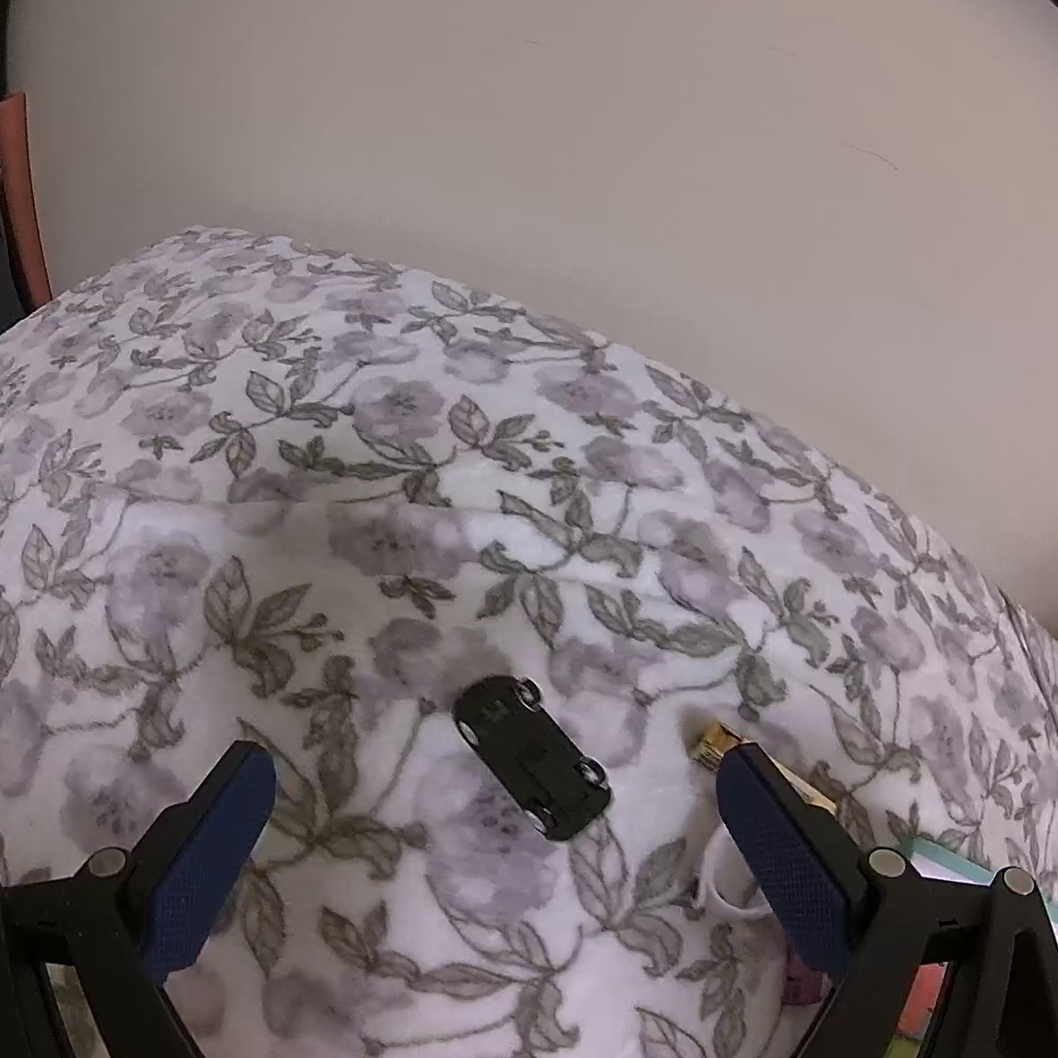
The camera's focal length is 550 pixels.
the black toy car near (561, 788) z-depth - 20 cm
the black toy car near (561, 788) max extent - 7 cm
